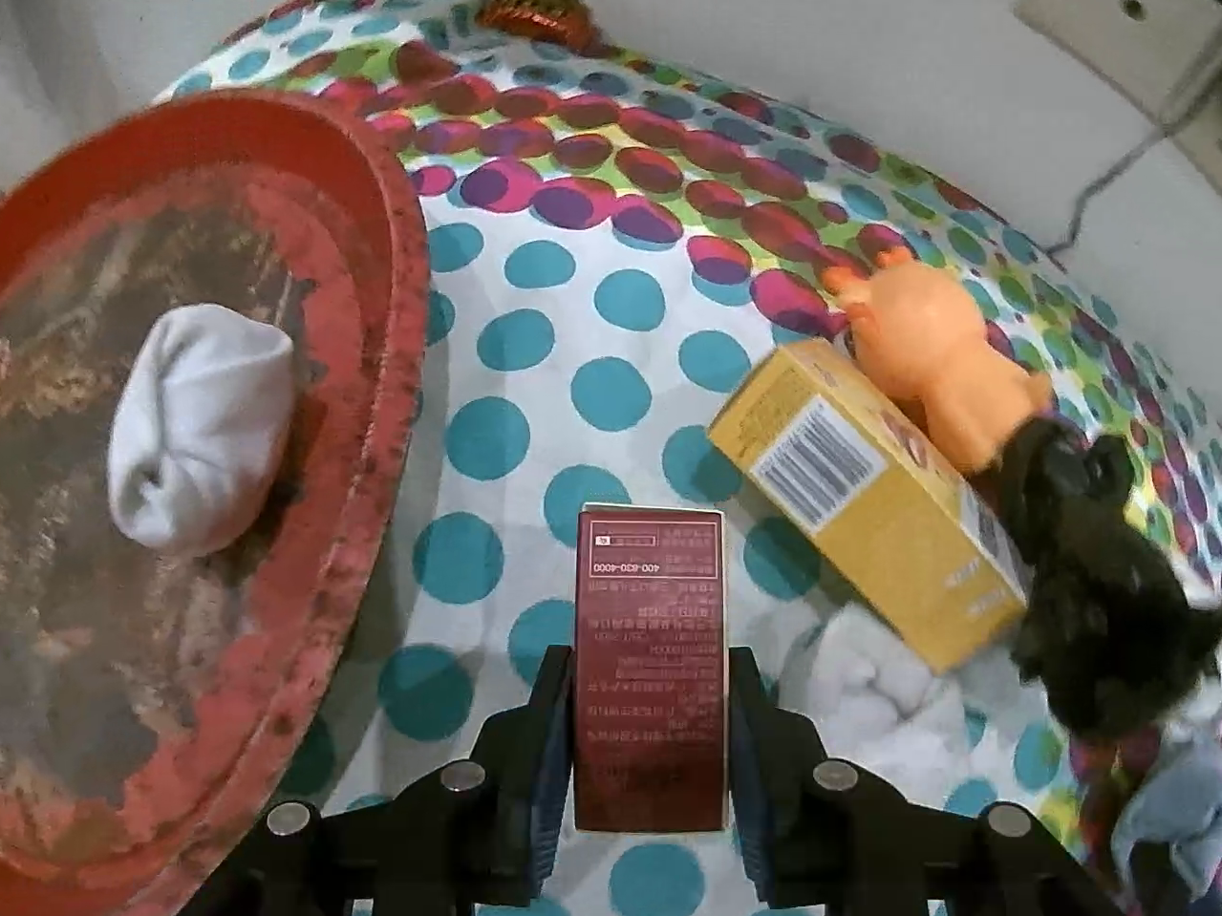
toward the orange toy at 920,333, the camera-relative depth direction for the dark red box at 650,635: farther
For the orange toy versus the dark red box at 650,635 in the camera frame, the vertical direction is up.
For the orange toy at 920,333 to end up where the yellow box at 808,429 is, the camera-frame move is 1.8 inches left, 1.4 inches down and 1.3 inches back.
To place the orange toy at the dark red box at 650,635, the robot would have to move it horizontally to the left in the image.
